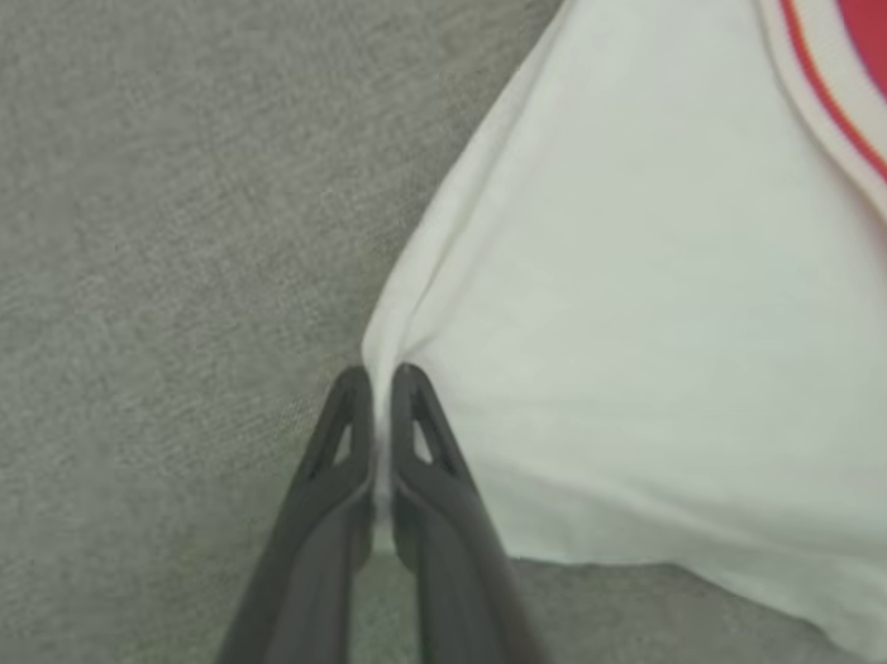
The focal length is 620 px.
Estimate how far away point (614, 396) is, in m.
0.114
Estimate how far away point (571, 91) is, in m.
0.119
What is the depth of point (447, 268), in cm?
11.6
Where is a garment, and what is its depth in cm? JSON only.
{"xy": [653, 309], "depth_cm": 11.5}
